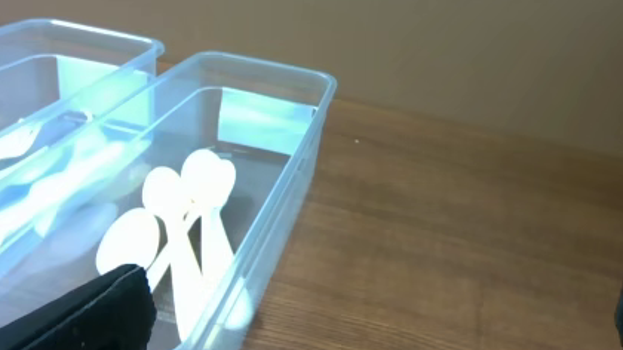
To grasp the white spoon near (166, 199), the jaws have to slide left.
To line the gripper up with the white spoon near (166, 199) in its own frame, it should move 7 in to the left and 5 in down.
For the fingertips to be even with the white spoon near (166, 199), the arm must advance 9 in.
